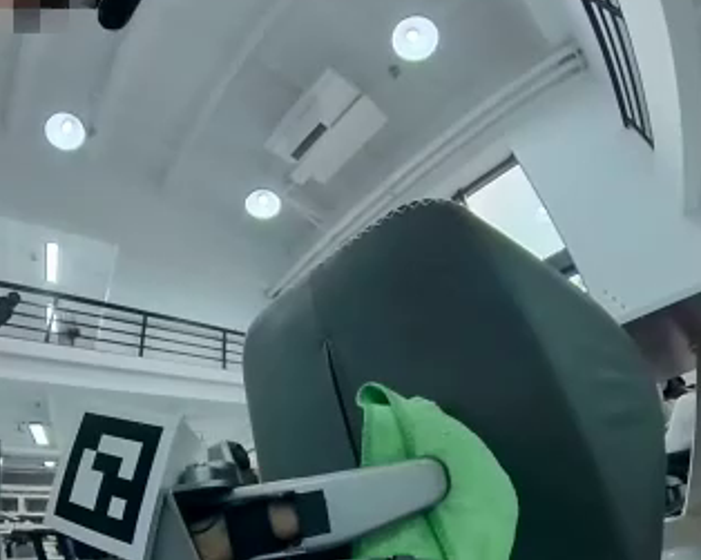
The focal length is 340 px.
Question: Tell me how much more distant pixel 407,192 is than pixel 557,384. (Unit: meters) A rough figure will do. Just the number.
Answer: 5.3

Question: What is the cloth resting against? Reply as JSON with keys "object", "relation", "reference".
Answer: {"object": "green cloth", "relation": "against", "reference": "dark padded object"}

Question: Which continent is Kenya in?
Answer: Kenya is in Africa.

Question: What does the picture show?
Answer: A gripper holds a green cloth against a large dark padded object, in a bright indoor space with ceiling lights and a railed balcony.

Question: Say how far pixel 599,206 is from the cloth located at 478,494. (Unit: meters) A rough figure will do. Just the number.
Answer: 4.2

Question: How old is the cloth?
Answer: Can't tell from the photo.

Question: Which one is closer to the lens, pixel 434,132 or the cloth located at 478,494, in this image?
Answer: cloth located at 478,494

